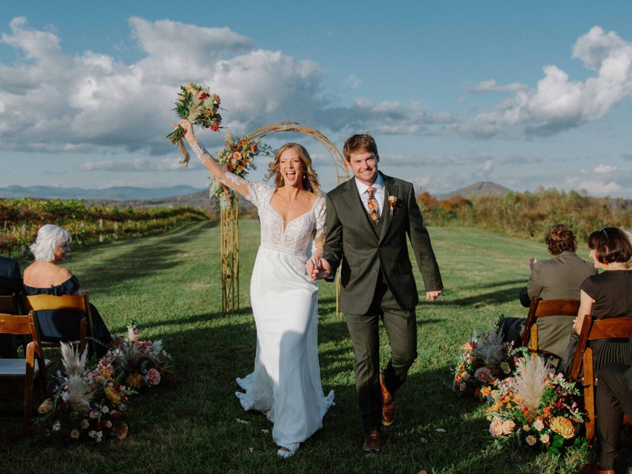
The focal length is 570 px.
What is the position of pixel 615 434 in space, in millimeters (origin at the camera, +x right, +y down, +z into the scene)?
(2047, 1350, 3908)

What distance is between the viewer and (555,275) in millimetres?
5416

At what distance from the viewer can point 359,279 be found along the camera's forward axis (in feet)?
14.7

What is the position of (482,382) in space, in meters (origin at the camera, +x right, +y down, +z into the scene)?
(1.60, 1.39, 5.47)

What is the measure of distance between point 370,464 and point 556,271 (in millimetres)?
2606

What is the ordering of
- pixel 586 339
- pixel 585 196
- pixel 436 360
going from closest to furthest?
pixel 586 339, pixel 436 360, pixel 585 196

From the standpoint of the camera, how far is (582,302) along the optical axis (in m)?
4.59

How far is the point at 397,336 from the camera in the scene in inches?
182

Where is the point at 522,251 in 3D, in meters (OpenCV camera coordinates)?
(10.33, 0.73, 28.44)

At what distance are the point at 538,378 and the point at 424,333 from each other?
4283mm

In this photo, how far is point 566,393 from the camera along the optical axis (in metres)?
4.35

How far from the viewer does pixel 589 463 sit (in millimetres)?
4067

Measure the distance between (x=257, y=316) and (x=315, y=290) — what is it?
0.54 metres

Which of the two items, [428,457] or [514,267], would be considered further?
[514,267]

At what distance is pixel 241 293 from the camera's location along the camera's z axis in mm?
12616

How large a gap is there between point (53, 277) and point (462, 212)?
4587 cm

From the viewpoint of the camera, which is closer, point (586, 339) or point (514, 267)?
point (586, 339)

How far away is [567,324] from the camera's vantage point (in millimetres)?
5201

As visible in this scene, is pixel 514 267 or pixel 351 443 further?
pixel 514 267

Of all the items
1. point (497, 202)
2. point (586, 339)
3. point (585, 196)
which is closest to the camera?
point (586, 339)

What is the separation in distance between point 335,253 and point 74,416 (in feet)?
8.04

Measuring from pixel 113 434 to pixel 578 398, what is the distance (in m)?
3.73

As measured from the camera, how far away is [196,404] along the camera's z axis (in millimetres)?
5487
